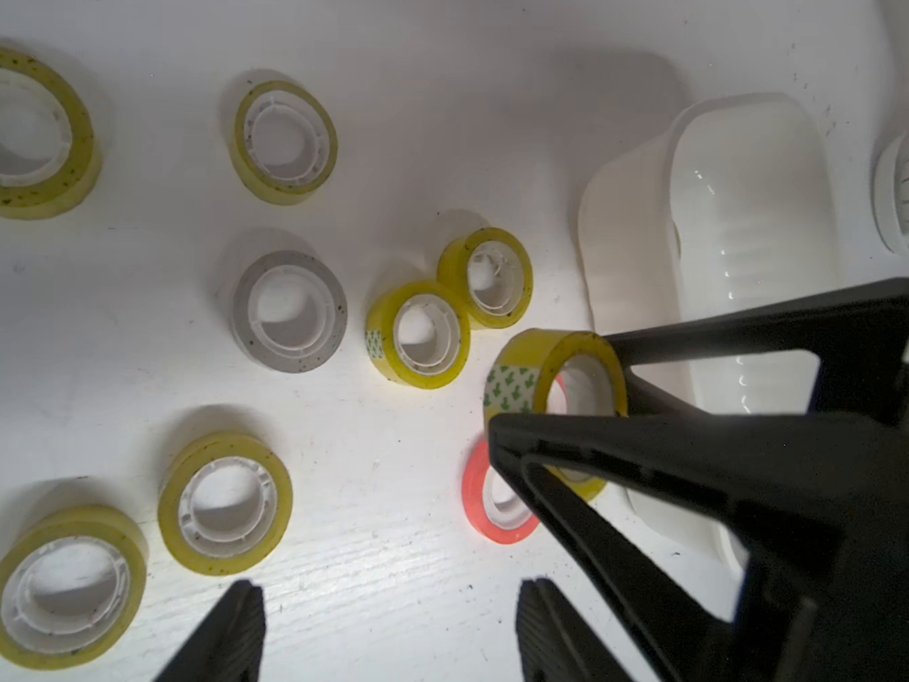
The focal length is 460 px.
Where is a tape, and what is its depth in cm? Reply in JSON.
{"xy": [64, 591], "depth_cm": 16.4}
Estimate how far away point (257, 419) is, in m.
0.20
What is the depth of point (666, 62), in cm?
31.6
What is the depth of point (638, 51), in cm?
30.4
